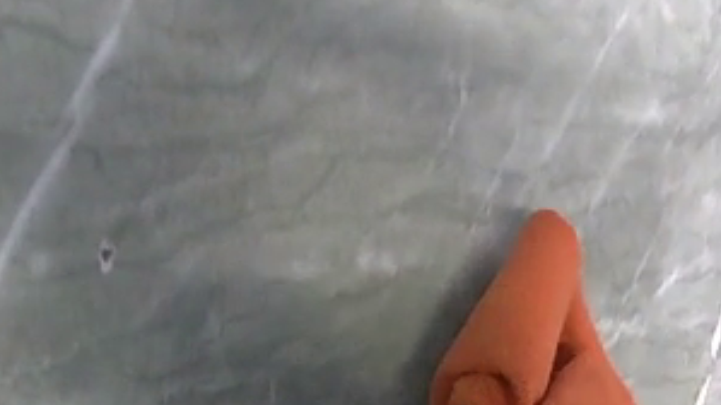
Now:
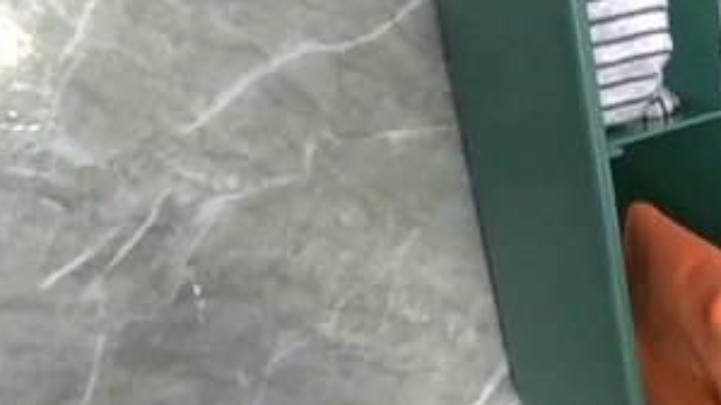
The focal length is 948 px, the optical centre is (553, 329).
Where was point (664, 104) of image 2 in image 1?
out of view
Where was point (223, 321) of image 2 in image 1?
out of view
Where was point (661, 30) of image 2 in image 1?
out of view
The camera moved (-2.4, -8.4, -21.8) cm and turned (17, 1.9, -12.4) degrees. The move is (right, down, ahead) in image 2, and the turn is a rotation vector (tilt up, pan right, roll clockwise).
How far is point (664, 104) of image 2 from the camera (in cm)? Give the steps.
Match in image 1: out of view, so can't triangulate
Depth ≈ 28.2 cm
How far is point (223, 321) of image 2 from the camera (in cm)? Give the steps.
Match in image 1: out of view, so can't triangulate
Depth ≈ 27.4 cm
